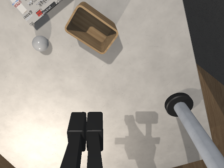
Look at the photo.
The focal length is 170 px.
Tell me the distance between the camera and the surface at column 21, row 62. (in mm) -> 496mm
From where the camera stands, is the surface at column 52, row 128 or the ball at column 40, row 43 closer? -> The ball at column 40, row 43
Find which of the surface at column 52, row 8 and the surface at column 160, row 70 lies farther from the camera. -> The surface at column 160, row 70
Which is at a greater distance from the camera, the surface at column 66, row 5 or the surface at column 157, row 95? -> The surface at column 157, row 95
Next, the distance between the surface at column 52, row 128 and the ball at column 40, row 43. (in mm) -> 341mm
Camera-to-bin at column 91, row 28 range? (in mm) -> 457mm
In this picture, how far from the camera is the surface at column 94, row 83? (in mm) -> 550mm
